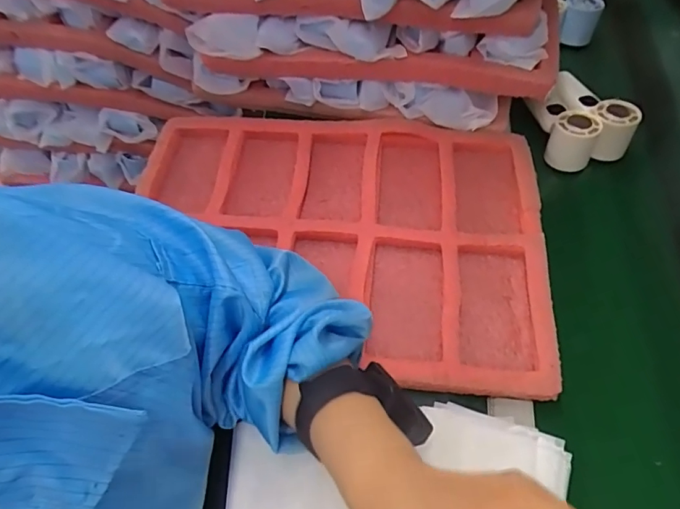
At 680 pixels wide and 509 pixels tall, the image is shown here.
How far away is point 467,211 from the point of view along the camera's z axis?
533 mm

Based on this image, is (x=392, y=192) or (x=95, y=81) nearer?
(x=392, y=192)

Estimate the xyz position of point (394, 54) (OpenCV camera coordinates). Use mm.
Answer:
(63, -233, 545)

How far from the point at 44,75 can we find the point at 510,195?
661 mm

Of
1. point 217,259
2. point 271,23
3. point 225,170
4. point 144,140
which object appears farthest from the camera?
point 144,140

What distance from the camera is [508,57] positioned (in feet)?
1.83

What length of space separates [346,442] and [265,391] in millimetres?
66

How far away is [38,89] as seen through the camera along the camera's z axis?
0.67 meters

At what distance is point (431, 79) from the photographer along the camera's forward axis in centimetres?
56.8

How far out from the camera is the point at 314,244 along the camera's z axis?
20.85 inches

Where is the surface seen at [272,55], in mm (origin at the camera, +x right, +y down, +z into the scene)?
(-81, -237, 558)

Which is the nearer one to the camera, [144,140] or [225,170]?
[225,170]

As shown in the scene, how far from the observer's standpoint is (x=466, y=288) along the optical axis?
0.50 meters

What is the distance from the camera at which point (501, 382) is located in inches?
16.94

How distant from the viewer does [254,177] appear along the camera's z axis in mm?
595

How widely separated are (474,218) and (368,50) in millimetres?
229

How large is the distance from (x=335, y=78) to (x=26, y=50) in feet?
1.45

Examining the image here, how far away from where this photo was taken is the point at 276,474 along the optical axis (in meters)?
0.41

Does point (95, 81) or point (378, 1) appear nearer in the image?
point (378, 1)

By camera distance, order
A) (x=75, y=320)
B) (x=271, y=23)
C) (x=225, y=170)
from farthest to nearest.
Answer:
(x=225, y=170), (x=271, y=23), (x=75, y=320)

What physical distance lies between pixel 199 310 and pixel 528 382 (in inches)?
11.91

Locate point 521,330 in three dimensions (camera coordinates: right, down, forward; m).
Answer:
(0.185, 0.077, 0.479)

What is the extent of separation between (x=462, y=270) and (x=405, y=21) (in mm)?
284
